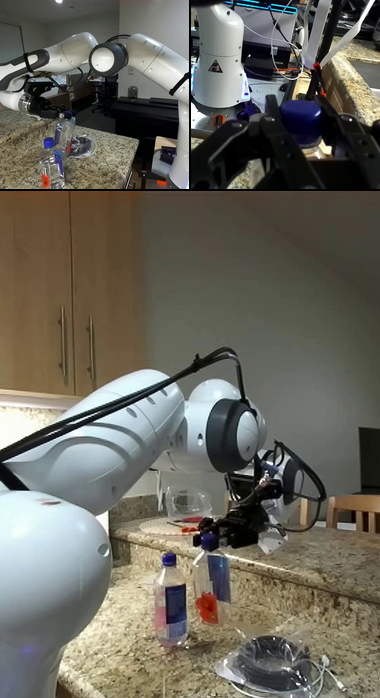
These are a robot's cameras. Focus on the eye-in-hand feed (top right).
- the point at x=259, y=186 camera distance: 8.5 centimeters.
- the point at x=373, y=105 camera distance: 71.1 centimeters.
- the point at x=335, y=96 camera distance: 92.1 centimeters.
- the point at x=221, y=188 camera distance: 9.6 centimeters.
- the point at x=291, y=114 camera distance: 14.0 centimeters.
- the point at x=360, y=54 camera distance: 121.4 centimeters.
